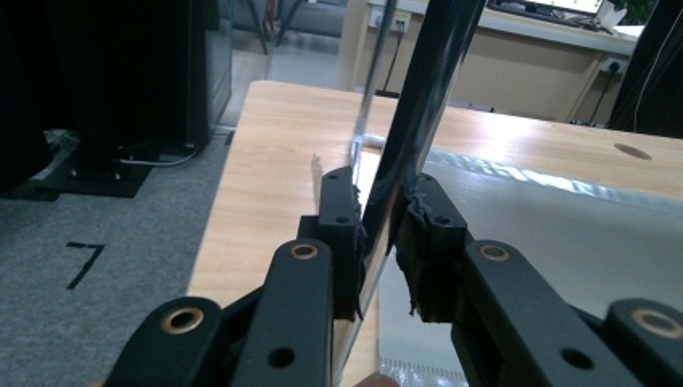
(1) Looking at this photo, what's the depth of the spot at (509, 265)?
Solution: 7.0 centimeters
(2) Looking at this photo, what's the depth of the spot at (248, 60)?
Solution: 269.7 centimeters
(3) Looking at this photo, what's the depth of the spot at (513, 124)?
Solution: 50.6 centimeters
